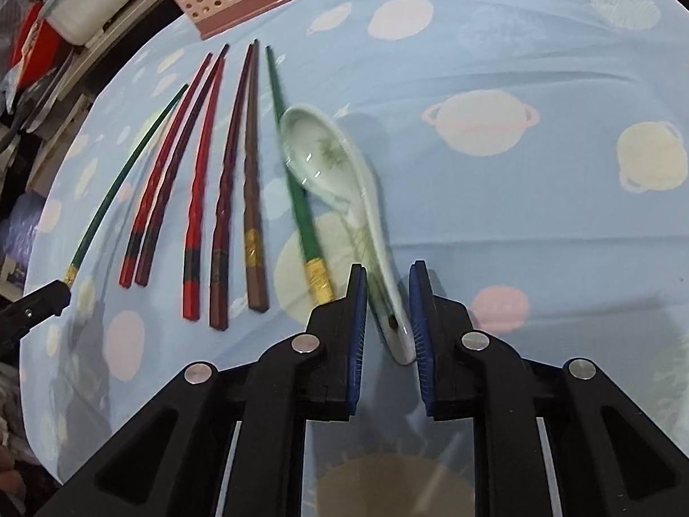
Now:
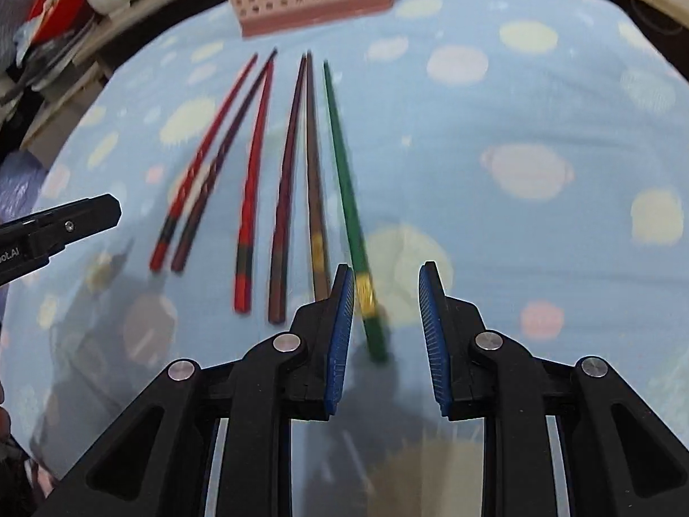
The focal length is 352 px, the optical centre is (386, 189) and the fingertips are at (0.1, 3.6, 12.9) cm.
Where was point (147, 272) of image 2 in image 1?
[120, 289]
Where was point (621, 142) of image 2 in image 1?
[597, 71]
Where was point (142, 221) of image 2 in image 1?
[116, 239]
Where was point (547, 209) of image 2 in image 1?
[509, 164]
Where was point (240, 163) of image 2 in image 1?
[190, 166]
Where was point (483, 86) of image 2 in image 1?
[429, 34]
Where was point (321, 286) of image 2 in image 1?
[254, 284]
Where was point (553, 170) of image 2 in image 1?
[513, 116]
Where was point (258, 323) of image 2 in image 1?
[206, 330]
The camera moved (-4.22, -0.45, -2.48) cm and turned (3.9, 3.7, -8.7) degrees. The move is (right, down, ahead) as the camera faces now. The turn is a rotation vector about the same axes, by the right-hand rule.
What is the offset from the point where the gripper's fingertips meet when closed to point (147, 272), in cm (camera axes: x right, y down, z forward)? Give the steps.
In image 1: (120, 289)
Lens distortion: too large to triangulate
Depth ~ 19.1 cm
Right of the camera ~ -16.0 cm
Down from the camera ~ 5.5 cm
Offset = (right, down, depth) - fingertips = (-16.0, 5.5, 19.1) - (0.1, 3.6, 12.9) = (-16.1, 1.9, 6.2) cm
Between the fingers? no
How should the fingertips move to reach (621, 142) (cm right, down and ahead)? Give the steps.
In image 1: (597, 71)
Lens distortion: too large to triangulate
Depth ~ 18.5 cm
Right of the camera ~ 14.9 cm
Down from the camera ~ -3.0 cm
Offset = (right, down, depth) - fingertips = (14.9, -3.0, 18.5) - (0.1, 3.6, 12.9) = (14.8, -6.6, 5.6) cm
Between the fingers? no
